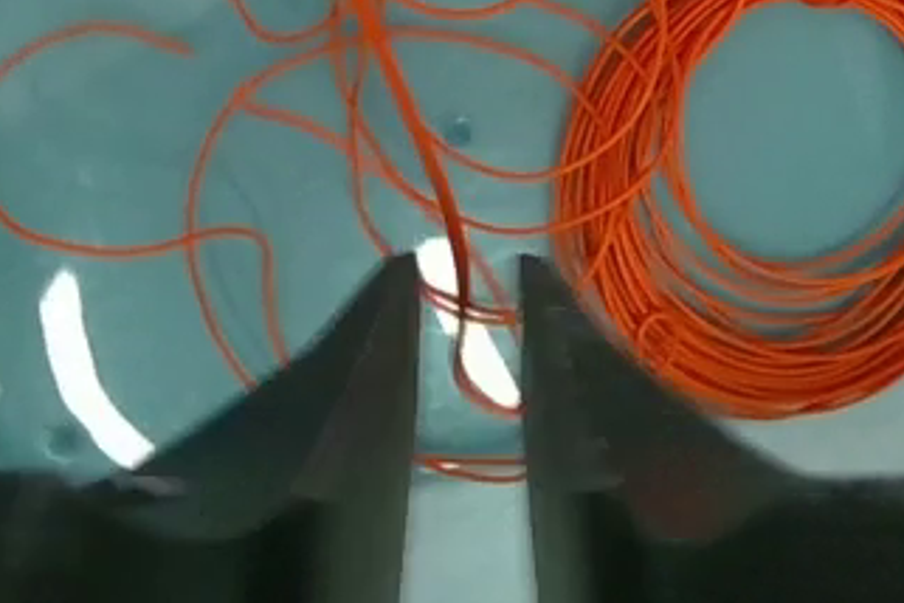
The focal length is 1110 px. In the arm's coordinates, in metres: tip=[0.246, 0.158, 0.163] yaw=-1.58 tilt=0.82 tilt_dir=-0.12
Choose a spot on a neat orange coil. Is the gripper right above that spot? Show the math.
Neat orange coil: pixel (761, 336)
Going straight down, the gripper lands at: (406, 172)
Error right in the picture: about 0.101 m
Error up in the picture: about -0.048 m
Picture right, in the arm's axes = (cos(yaw), sin(yaw)) = (cos(-1.58), sin(-1.58)) = (-0.009, -1.000)
Picture up, in the arm's axes = (-sin(yaw), cos(yaw)) = (1.000, -0.009)
Move = error right * picture right + error up * picture up = 0.101 * (-0.009, -1.000) + (-0.048) * (1.000, -0.009) = (-0.049, -0.101) m
Goal = tip + move = (0.246, 0.158) + (-0.049, -0.101) = (0.197, 0.057) m
Length of the move = sqrt((-0.049)^2 + (-0.101)^2) = 0.112 m
Lined up (within 0.02 m)? 0.112 >= 0.02, so no
